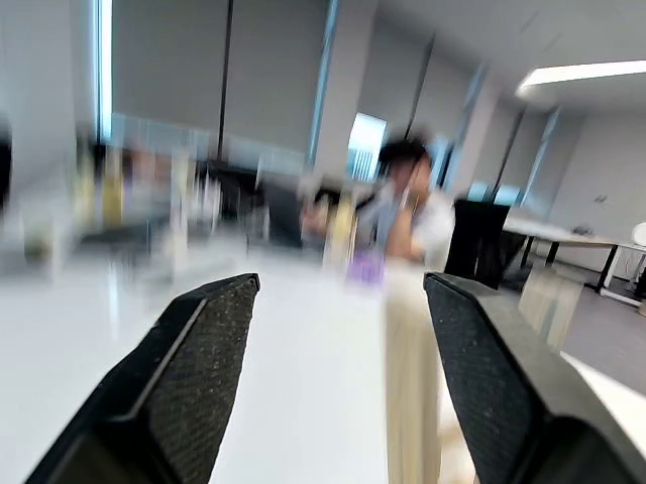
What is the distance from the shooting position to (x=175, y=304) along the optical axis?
0.072 m

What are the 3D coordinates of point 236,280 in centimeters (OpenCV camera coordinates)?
(-2.7, 0.6, 8.7)

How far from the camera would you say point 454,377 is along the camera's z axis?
7.5cm

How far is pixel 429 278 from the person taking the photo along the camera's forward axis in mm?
96

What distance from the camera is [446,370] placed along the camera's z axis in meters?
0.081

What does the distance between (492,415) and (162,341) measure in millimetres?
67

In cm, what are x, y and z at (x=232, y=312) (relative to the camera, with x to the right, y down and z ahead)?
(-2.7, 1.4, 8.3)

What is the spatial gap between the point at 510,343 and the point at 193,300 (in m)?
0.067

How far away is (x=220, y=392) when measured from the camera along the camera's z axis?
2.93 inches

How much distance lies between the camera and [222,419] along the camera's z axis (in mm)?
75

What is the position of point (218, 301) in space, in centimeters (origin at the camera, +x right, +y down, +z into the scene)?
(-2.7, 1.0, 7.4)

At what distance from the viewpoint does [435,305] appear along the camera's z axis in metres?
0.090

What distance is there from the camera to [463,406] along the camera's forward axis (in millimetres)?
71

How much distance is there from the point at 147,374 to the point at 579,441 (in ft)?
0.232

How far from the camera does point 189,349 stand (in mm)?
61
